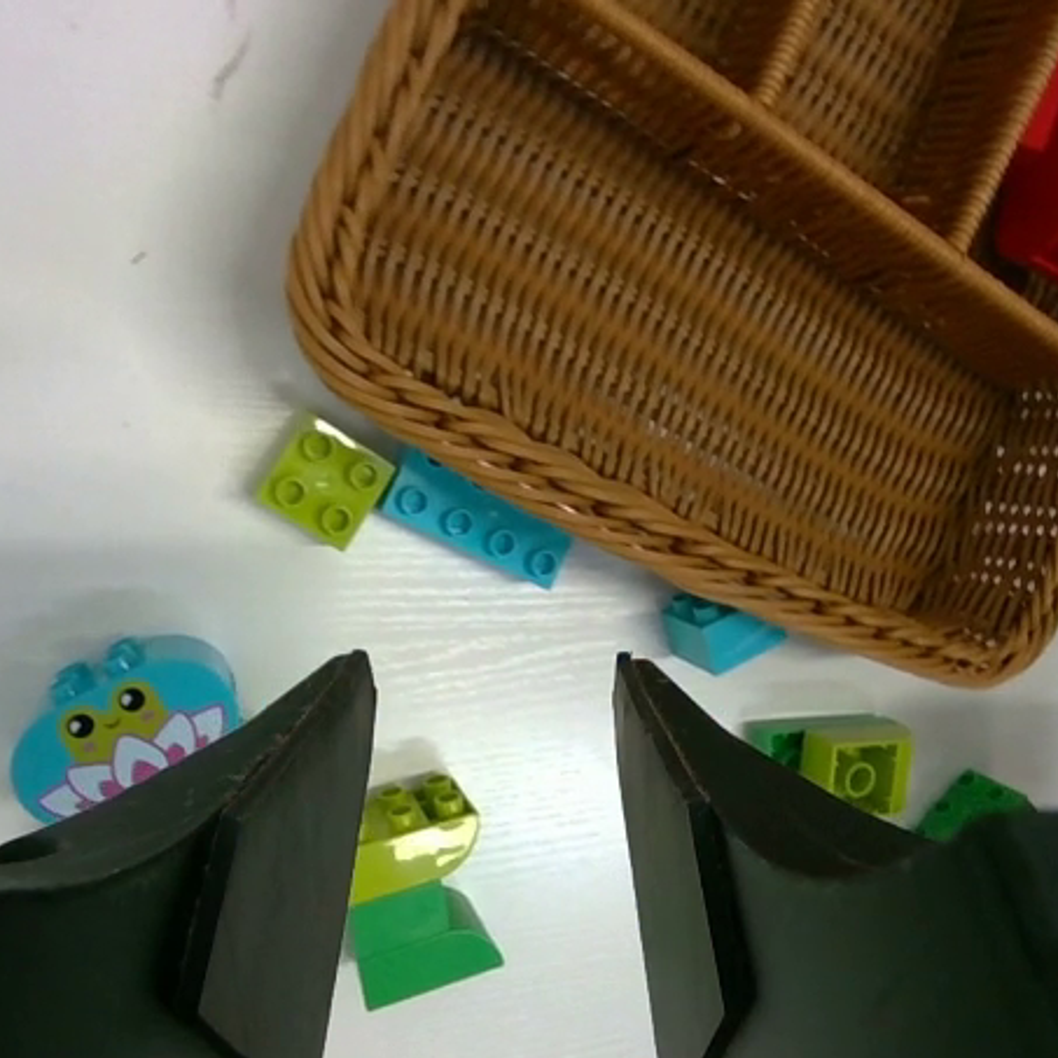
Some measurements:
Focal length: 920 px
Query: If the small lime lego located at (328,479) is nudged a bit to the right in the camera view, does the horizontal gap between it and the small light blue lego located at (718,634) shrink?
A: no
B: yes
Result: B
Query: Name the side of the small light blue lego located at (718,634) where the long light blue lego located at (472,517) is, right or left.
A: right
B: left
Result: B
